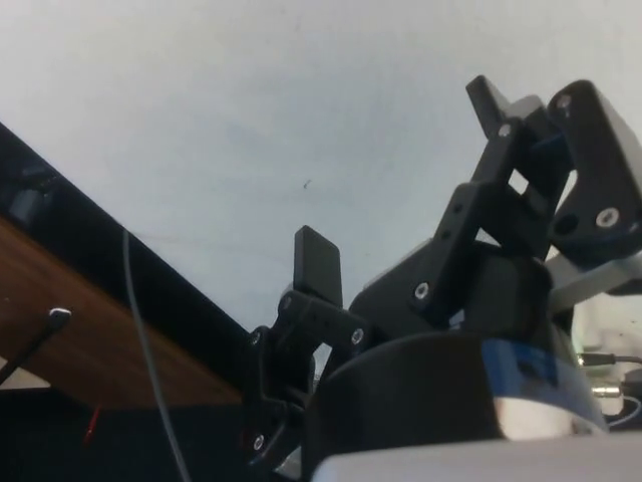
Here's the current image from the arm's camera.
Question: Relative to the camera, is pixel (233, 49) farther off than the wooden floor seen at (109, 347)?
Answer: No.

